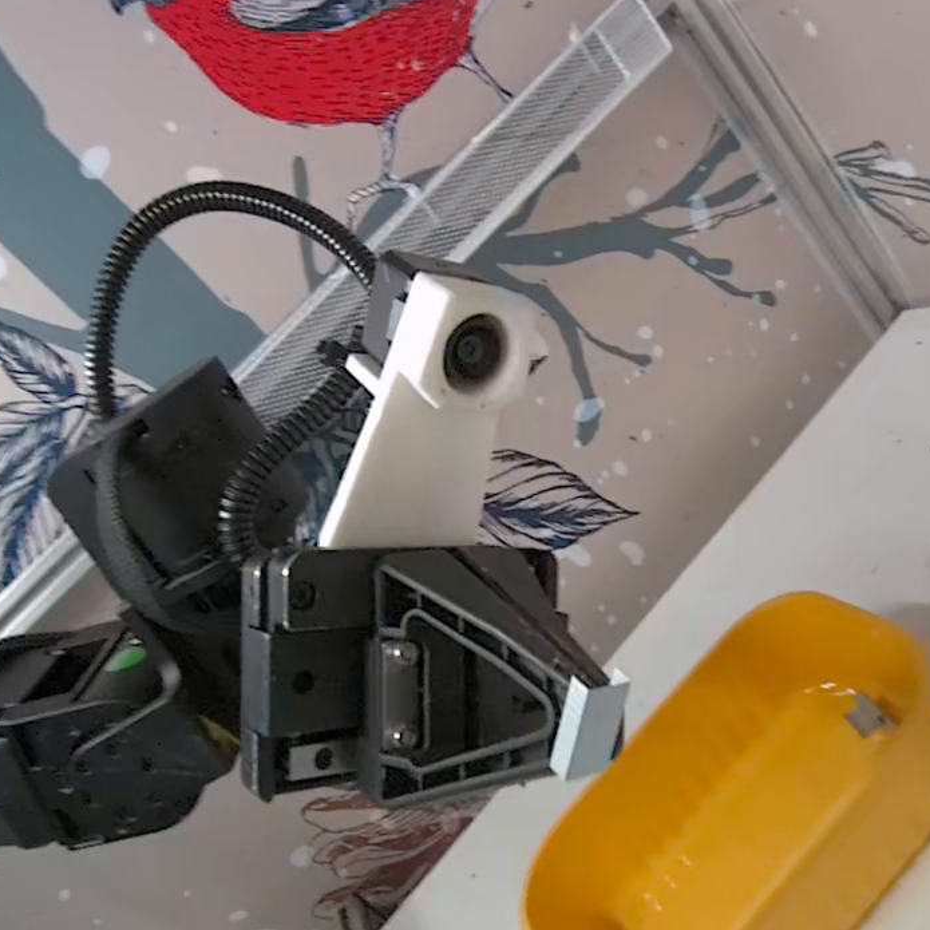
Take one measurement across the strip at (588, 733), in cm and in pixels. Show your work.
Actual size: about 2.1 cm
Opposite edges: (579, 779), (599, 685)
Size in pixels = sqrt((599 - 579)^2 + (779 - 685)^2) = 96 px
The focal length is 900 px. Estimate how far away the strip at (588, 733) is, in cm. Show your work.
Distance from the camera = focal length * actual size / size in pixels = 900 * 2.1 / 96 = 19.7 cm
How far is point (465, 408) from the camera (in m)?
0.254
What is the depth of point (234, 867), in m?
0.763
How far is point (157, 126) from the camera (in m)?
0.688
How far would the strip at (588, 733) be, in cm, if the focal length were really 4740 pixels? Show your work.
Distance from the camera = focal length * actual size / size in pixels = 4740 * 2.1 / 96 = 103.7 cm
